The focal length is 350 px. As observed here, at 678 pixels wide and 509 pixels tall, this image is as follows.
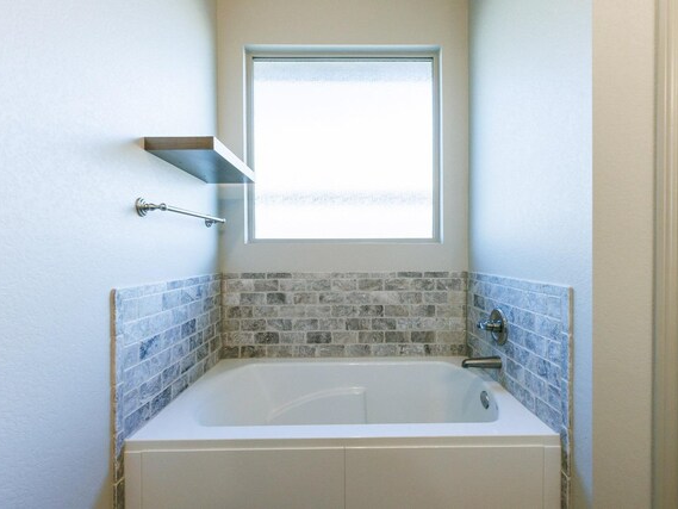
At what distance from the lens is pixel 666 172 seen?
931 mm

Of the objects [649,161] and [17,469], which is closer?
[17,469]

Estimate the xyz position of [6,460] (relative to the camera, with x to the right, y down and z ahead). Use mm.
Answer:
(-657, 408, 711)

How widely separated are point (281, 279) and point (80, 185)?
1130 millimetres

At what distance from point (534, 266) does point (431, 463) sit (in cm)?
74

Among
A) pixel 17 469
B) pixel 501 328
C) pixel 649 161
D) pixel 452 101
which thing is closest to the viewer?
pixel 17 469

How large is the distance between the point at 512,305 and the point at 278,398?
4.08 feet

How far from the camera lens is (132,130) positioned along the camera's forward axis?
3.70 feet

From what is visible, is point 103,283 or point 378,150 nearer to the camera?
point 103,283

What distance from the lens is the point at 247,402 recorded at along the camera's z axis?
173 centimetres

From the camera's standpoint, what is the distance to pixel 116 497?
1050mm

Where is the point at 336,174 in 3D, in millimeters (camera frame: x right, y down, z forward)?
(-12, -468, 2048)

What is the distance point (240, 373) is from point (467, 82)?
1.97 metres

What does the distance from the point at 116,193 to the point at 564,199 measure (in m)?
1.35

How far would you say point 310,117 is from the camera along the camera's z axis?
6.75 feet

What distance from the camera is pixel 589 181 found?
96cm

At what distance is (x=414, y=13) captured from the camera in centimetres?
191

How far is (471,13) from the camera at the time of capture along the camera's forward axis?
6.06 feet

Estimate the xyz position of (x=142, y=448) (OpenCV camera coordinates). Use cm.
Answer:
(-60, 60, 109)

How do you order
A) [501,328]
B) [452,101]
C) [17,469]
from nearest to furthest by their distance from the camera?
1. [17,469]
2. [501,328]
3. [452,101]

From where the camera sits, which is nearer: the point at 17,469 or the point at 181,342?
the point at 17,469

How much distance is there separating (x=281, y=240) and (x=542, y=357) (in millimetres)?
1409

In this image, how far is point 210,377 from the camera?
5.52 ft
